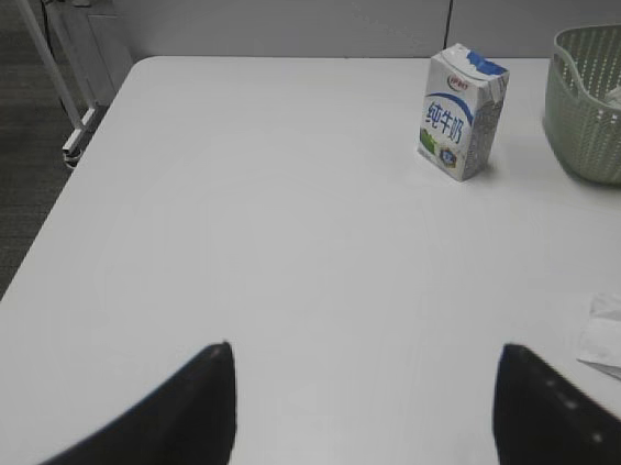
I want to point straight at the blue-and-white carton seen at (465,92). In my camera view, up or down?
up
If you want to line up with the basket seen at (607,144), is it a left or a right move?
right
Does the blue-and-white carton lie on the left-hand or right-hand side of the gripper?
right
How much more forward travel do the fingers need to be level with the blue-and-white carton?
37.9 centimetres
How far does the arm still need to advance before the fingertips are even with the basket?
36.9 centimetres
